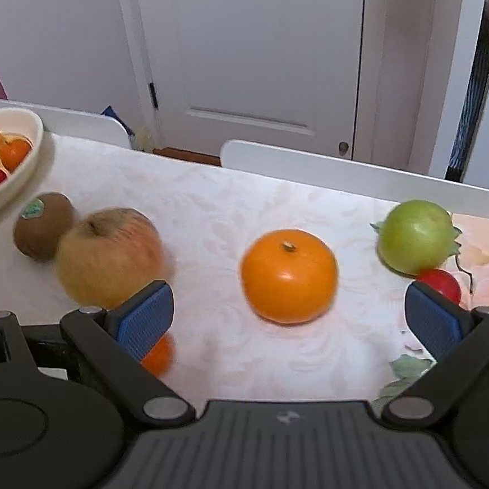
Q1. Sweeping sideways from the photo's centre, which direction gets you to the edge without ever passing the bowl at (x=14, y=122), right or left?
A1. Right.

Q2. If the green fruit at (x=419, y=234) were pushed a little toward the left edge of the frame, would it get farther from the centre?
A2. No.

Q3. With pixel x increasing to the right, is the green fruit at (x=419, y=234)'s x-coordinate minus the image centre's x positive or negative?
A3. Positive.

Q4. The bowl at (x=14, y=122) sits toward which compass direction, east or west, if this photo was taken with the camera level and looking south?
A4. East.

